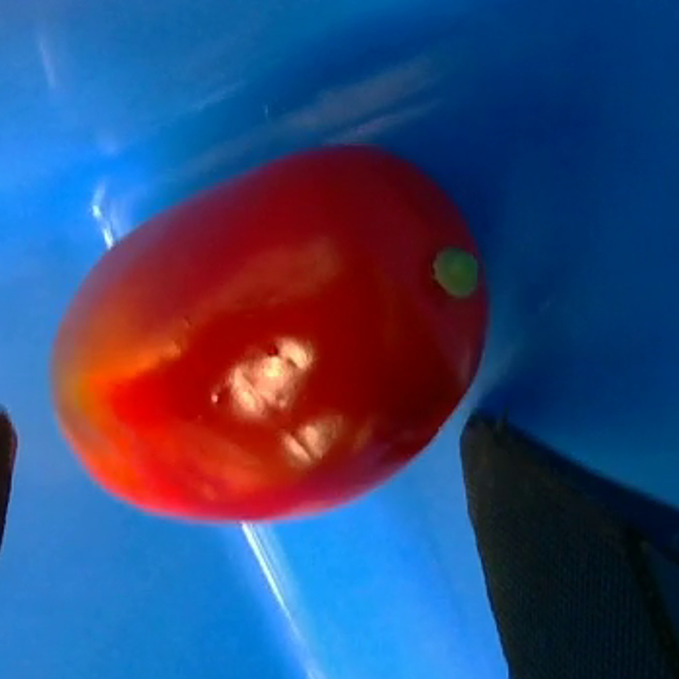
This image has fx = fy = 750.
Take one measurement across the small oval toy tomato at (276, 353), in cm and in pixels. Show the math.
Physical size ≈ 5.9 cm
Endpoints: (205, 190), (341, 501)
Size in the image = sqrt((341 - 205)^2 + (501 - 190)^2) = 339 px
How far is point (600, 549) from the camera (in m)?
0.090
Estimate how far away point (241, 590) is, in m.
0.222
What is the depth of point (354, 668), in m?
0.220
